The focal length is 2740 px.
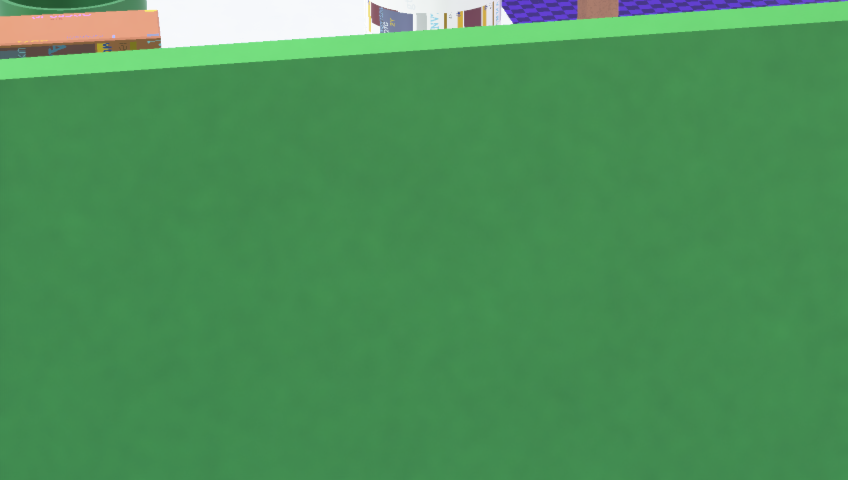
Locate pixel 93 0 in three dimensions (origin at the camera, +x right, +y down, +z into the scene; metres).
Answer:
(-0.195, -0.141, 1.617)

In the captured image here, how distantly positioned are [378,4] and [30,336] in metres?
0.59

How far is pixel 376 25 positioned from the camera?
150.4 cm

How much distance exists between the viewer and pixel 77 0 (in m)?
1.62

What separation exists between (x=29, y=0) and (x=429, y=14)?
0.867 ft

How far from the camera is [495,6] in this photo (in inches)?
59.30

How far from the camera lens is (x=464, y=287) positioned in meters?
0.96

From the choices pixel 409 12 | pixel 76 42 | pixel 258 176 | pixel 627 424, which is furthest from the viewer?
pixel 409 12

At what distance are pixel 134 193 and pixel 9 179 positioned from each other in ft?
0.14

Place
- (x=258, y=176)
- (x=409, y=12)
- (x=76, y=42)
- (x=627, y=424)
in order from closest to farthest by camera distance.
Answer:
(x=258, y=176) < (x=627, y=424) < (x=76, y=42) < (x=409, y=12)

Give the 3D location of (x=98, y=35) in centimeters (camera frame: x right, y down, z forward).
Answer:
(-14.6, -9.2, 122.8)

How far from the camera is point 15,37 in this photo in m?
1.23

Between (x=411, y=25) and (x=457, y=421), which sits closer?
(x=457, y=421)

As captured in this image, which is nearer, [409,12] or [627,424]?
[627,424]

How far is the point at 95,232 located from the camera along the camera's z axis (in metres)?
0.93

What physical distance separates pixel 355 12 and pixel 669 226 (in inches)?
35.45

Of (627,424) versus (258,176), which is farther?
(627,424)

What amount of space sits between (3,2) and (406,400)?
0.65 m

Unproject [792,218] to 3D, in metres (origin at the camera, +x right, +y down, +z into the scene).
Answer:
(0.131, -0.008, 0.972)

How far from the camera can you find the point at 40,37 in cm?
122.7

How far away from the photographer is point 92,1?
1.62 meters

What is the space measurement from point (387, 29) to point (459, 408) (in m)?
0.55

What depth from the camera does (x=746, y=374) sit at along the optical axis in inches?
39.13
